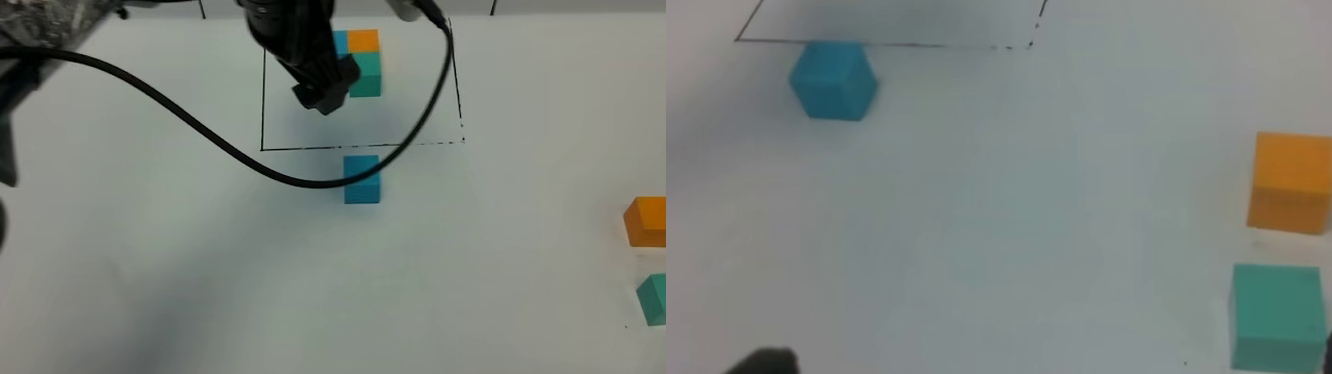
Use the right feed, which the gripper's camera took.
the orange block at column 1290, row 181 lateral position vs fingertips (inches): right by 6
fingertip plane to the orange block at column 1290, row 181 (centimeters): 26
